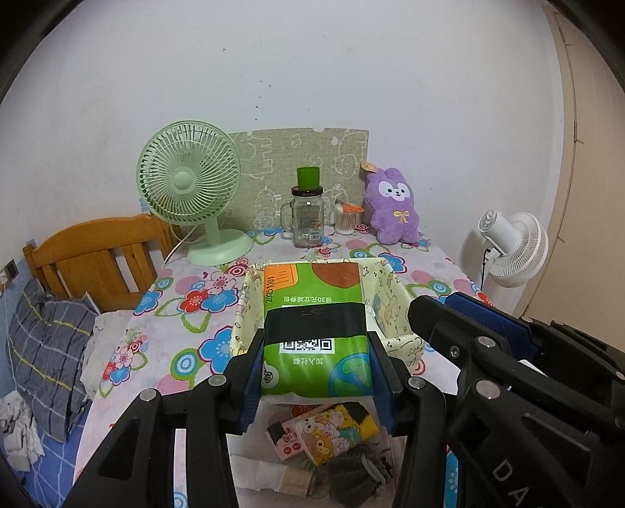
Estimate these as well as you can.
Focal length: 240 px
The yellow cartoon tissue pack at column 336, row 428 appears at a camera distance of 19.7 cm.
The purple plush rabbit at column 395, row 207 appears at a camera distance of 56.9 cm.
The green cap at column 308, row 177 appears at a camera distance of 50.0 cm.
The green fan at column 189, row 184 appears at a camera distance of 37.2 cm.
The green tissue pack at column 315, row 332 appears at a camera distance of 10.2 cm.
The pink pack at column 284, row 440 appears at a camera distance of 20.7 cm.
